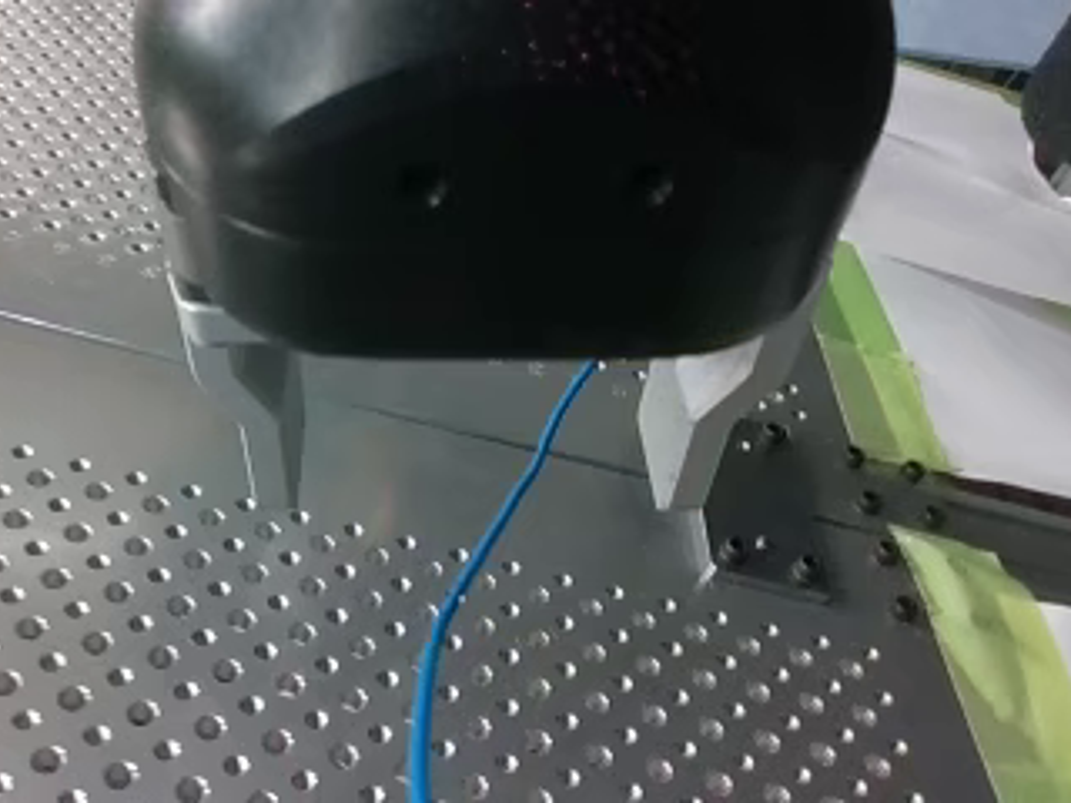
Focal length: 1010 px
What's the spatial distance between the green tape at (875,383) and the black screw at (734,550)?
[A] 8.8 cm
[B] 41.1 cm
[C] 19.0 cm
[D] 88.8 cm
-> C
